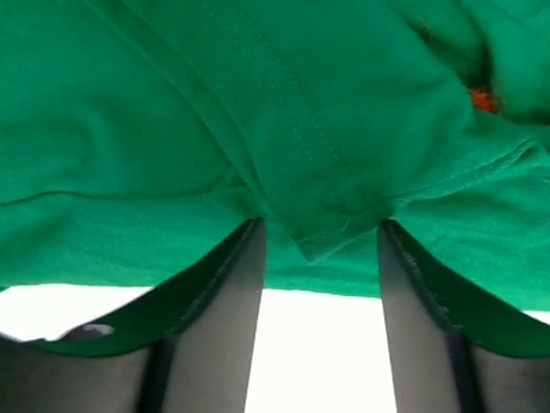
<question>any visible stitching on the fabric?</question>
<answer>Yes, there are lines of stitching running along the hem of the green fabric.</answer>
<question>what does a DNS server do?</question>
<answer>Translates domain names into IP addresses</answer>
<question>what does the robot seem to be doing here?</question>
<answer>It seems to be handling or folding a piece of clothing.</answer>
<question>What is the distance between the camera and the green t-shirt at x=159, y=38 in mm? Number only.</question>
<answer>148</answer>
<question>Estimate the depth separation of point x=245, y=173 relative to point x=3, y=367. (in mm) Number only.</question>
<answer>114</answer>
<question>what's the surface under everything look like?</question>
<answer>It's a plain, bright white surface.</answer>
